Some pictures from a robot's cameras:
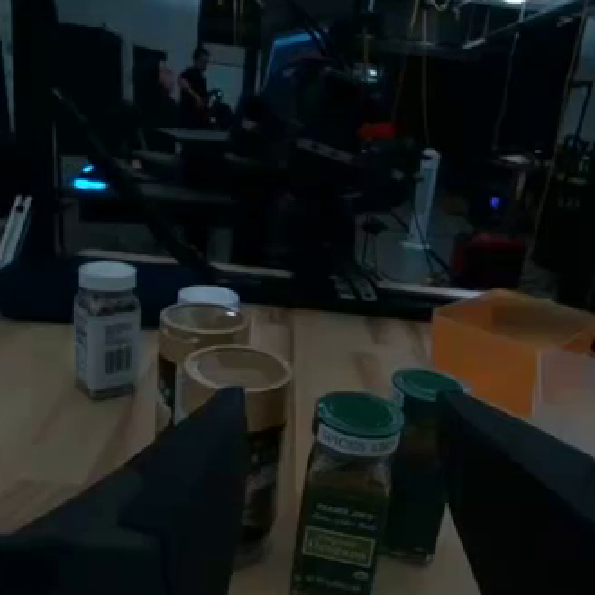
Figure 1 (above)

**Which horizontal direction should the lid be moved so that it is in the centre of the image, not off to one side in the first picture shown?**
right

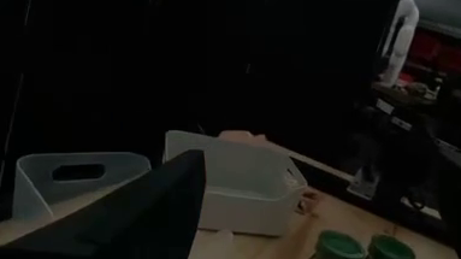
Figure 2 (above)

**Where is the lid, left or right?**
right

